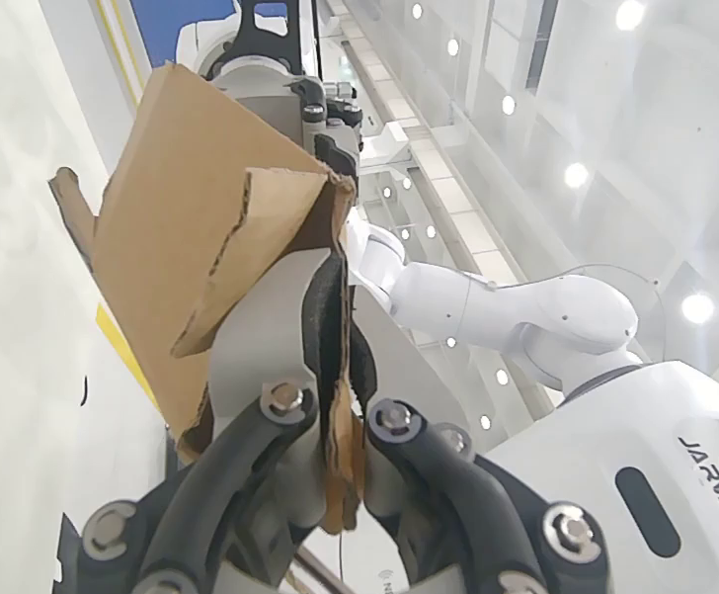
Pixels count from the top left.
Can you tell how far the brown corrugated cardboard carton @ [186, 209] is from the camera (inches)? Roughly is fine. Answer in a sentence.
The camera sees the brown corrugated cardboard carton @ [186, 209] at a depth of 5 inches.
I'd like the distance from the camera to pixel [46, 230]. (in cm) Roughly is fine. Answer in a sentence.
From where the picture was taken, pixel [46, 230] is about 39 centimeters away.
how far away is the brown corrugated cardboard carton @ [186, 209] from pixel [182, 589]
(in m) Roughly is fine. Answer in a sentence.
The brown corrugated cardboard carton @ [186, 209] lies at a distance from pixel [182, 589] of about 0.09 meters.
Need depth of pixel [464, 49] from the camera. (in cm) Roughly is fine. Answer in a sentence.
From the lens, pixel [464, 49] is about 609 centimeters away.
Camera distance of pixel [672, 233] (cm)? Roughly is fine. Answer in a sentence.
Pixel [672, 233] lies at roughly 416 centimeters from the camera.
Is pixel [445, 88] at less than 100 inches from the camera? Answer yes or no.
no
